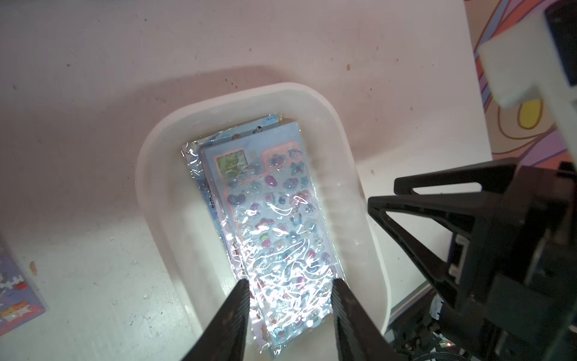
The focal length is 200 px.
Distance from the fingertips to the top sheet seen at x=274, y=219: 11.6 centimetres.
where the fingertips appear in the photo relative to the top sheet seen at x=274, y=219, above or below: Below.
